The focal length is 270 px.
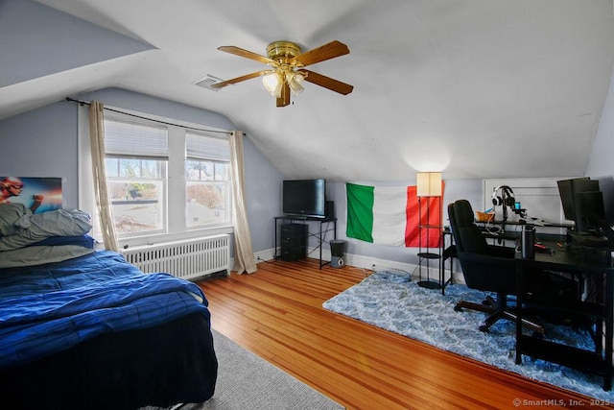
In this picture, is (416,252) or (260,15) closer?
(260,15)

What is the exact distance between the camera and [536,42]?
1846mm

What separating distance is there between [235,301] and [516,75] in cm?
347

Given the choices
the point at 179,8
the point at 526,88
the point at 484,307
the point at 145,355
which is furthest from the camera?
the point at 484,307

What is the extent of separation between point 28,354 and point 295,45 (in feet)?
7.53

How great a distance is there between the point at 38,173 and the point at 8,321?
2.16 meters

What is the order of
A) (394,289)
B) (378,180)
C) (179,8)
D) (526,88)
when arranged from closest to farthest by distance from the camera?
(179,8), (526,88), (394,289), (378,180)

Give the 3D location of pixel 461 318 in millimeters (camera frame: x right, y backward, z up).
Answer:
(1528, -2633, -1116)

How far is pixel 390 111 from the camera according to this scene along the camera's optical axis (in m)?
2.87

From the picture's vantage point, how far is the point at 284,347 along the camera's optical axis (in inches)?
87.7

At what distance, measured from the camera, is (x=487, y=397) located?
169cm

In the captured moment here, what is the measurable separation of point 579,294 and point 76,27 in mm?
4584

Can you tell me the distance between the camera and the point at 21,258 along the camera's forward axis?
2.06 meters

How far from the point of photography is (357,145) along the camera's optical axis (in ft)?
11.9

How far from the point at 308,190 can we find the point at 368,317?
94.5 inches

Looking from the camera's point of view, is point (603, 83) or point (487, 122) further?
point (487, 122)

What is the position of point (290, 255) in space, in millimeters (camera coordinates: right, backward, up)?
(-301, -4789, -912)

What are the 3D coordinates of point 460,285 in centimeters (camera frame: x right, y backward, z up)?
(203, -352, -106)

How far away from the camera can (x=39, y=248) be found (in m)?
2.17

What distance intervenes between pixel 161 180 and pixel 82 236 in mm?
1256

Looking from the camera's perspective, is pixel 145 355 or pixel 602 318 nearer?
pixel 145 355

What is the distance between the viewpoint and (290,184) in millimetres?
4816

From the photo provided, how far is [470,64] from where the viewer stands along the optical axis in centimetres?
211
